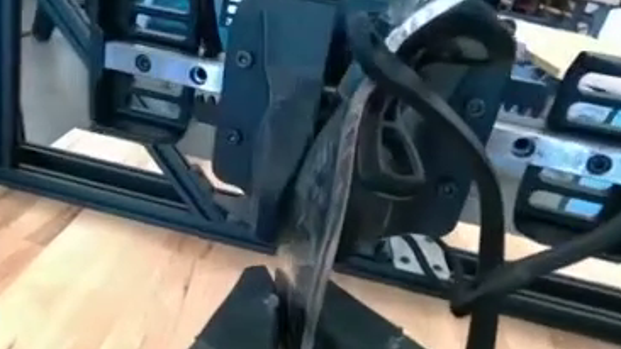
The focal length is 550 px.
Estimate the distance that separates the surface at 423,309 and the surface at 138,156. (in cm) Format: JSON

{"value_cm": 35.6}

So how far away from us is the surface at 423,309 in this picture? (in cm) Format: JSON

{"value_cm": 49.7}

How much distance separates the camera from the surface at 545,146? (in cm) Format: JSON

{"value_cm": 17.0}

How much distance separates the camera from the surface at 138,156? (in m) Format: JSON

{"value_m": 0.629}

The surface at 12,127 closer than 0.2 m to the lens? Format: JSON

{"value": false}

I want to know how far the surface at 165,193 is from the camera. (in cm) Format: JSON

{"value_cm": 54.4}

